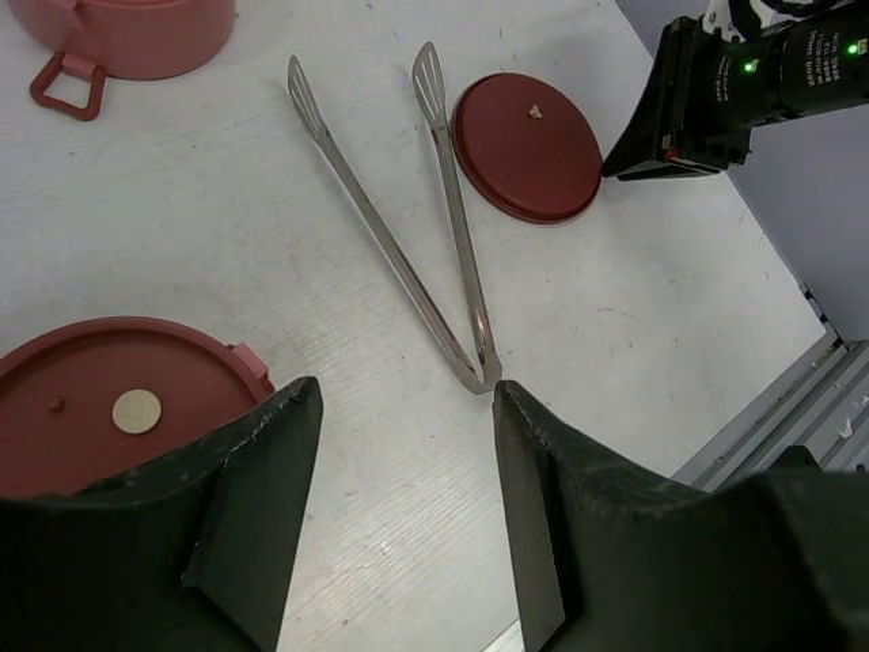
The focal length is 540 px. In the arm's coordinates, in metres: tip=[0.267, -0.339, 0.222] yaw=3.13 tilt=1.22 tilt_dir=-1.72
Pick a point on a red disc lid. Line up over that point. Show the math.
Red disc lid: at (526, 146)
Going straight down, the gripper lands at: (296, 452)
Error right in the image ~ 0.166 m
Error up in the image ~ 0.256 m
Image right, in the arm's axes = (cos(yaw), sin(yaw)) = (cos(3.13), sin(3.13)) = (-1.000, 0.012)
Image up, in the arm's axes = (-sin(yaw), cos(yaw)) = (-0.012, -1.000)
Move = error right * image right + error up * image up = 0.166 * (-1.000, 0.012) + 0.256 * (-0.012, -1.000) = (-0.169, -0.254) m
Goal = tip + move = (0.267, -0.339) + (-0.169, -0.254) = (0.098, -0.593) m
Length of the move = sqrt((-0.169)**2 + (-0.254)**2) = 0.305 m
Lined up before moving (within 0.02 m)? 0.305 >= 0.02, so no
